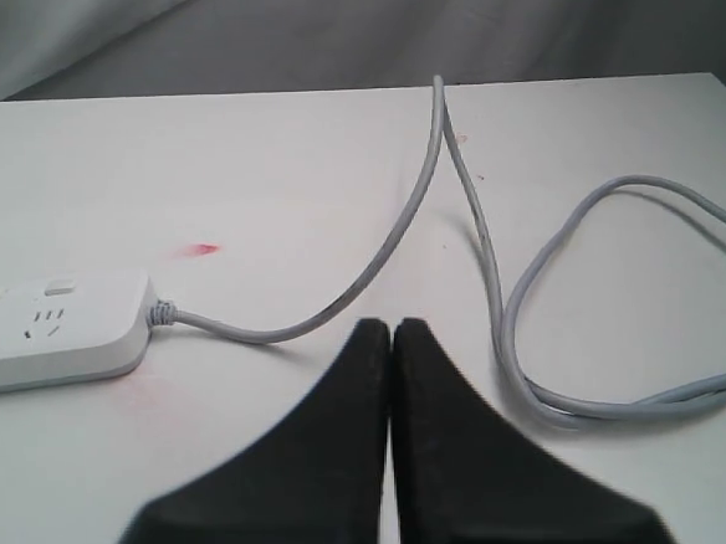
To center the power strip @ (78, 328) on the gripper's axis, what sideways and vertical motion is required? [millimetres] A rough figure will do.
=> left: 167, down: 100
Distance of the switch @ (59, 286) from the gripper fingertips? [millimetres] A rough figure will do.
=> 320
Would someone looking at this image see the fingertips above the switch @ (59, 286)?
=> no
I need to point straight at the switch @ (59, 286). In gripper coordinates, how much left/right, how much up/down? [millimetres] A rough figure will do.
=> left: 194, down: 92
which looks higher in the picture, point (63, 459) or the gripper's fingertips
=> the gripper's fingertips
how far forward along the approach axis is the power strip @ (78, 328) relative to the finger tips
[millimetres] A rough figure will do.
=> 200
